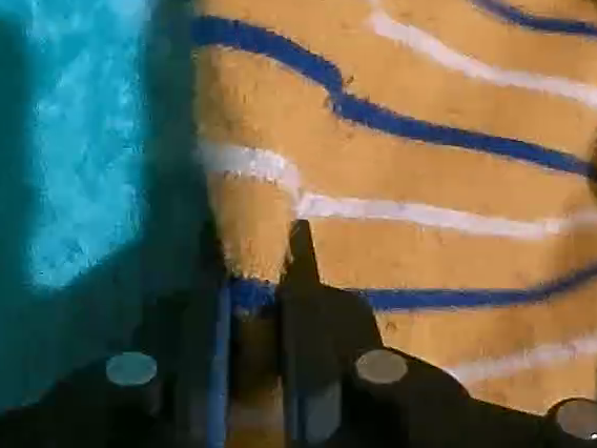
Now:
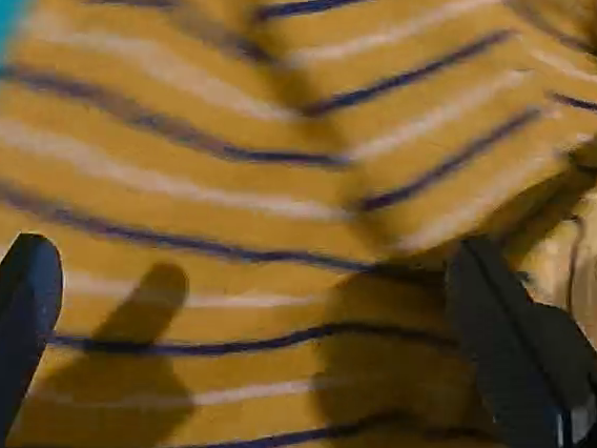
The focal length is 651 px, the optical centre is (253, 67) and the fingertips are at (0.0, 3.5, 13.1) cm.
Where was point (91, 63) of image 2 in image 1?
out of view
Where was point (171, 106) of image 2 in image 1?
out of view
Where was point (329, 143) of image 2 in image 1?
out of view
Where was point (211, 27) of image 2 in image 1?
out of view
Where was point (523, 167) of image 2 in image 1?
out of view
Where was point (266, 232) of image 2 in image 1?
[549, 130]
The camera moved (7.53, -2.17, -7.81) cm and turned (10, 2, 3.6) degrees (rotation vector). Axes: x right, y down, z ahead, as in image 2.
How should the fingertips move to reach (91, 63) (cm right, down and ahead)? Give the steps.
Same point in image 1: out of view, so can't triangulate
Estimated depth ≈ 23.9 cm
Right of the camera ≈ -6.1 cm
Down from the camera ≈ -0.2 cm
From the fingertips = (right, down, depth) - fingertips = (-6.1, -0.2, 23.9) - (0.0, 3.5, 13.1) = (-6.1, -3.7, 10.8) cm
Would closing now pinch that exact spot? no
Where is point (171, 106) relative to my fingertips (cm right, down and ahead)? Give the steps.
Same point in image 1: out of view, so can't triangulate
Estimated depth ≈ 24.5 cm
Right of the camera = (x - centre x) * depth / focal length = (171 - 253) * 24.5 / 651 = -3.1 cm
Down from the camera = (y - centre y) * depth / focal length = (106 - 67) * 24.5 / 651 = 1.5 cm
From the fingertips = (right, down, depth) - fingertips = (-3.1, 1.5, 24.5) - (0.0, 3.5, 13.1) = (-3.1, -2.0, 11.4) cm
Would closing now pinch that exact spot? no
